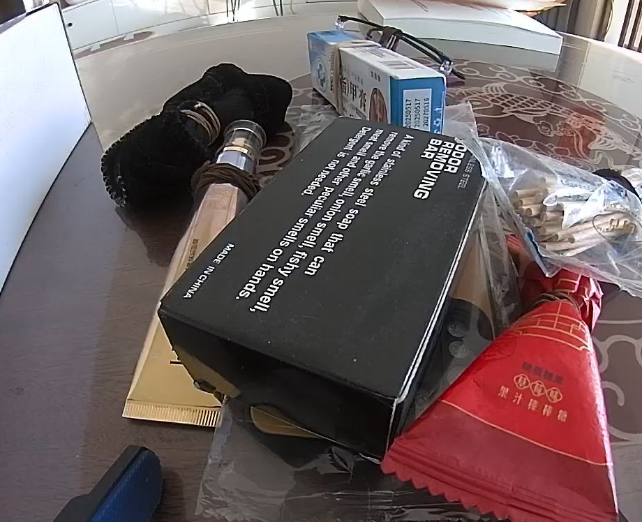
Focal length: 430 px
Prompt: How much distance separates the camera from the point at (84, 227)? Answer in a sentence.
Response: In camera coordinates, the point at (84, 227) has a depth of 7.4 inches.

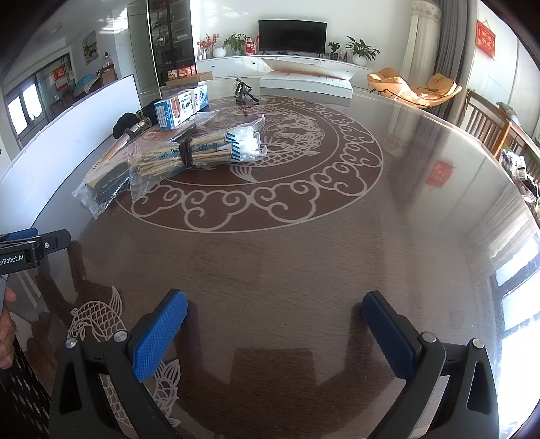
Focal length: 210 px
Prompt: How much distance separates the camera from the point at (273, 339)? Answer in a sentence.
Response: In camera coordinates, the point at (273, 339) has a depth of 4.1 inches.

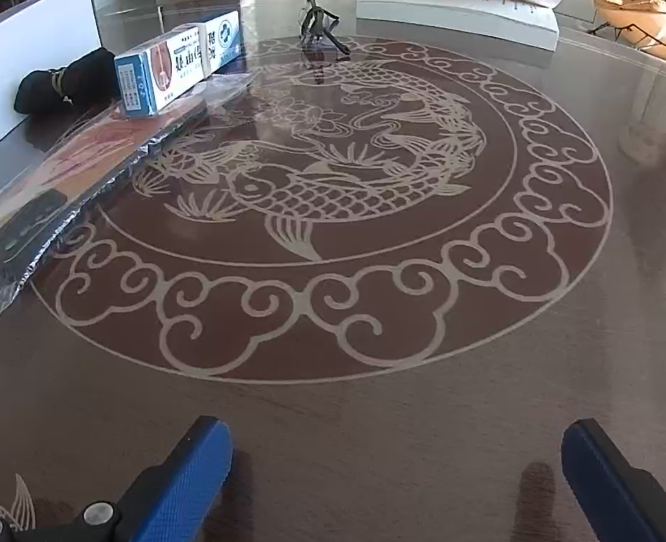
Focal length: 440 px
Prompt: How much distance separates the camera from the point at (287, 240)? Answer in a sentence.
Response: In camera coordinates, the point at (287, 240) has a depth of 7.4 inches.

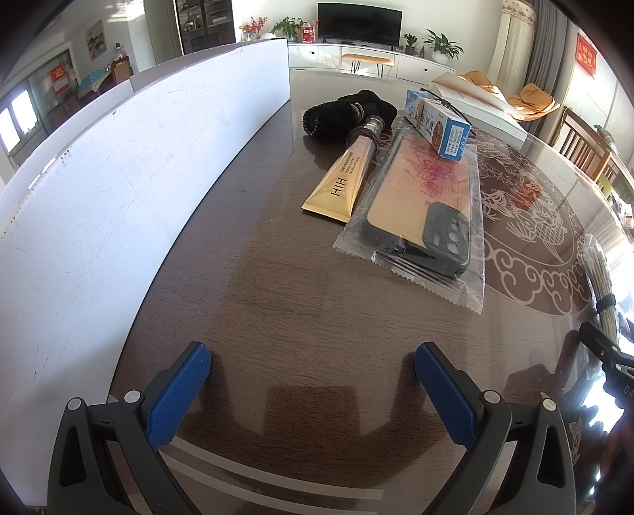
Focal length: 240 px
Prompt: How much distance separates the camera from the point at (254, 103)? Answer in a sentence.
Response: In camera coordinates, the point at (254, 103) has a depth of 7.8 inches.

